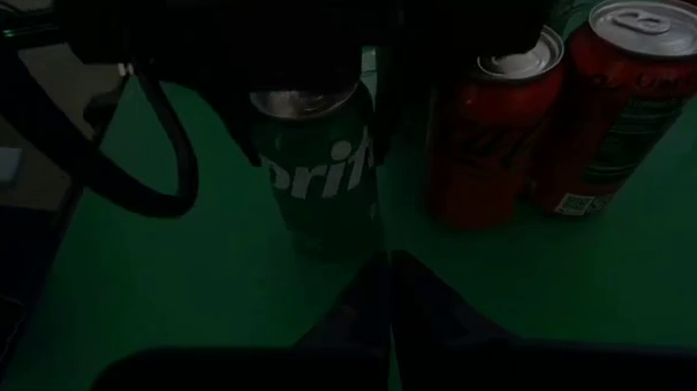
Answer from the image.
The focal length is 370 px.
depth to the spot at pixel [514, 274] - 23.8 centimetres
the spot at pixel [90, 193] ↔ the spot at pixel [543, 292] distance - 36.3 centimetres
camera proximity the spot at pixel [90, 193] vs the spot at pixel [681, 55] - the spot at pixel [681, 55]
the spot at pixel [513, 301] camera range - 22.8 centimetres
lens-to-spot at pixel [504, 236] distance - 25.6 centimetres
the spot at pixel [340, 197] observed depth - 20.7 centimetres
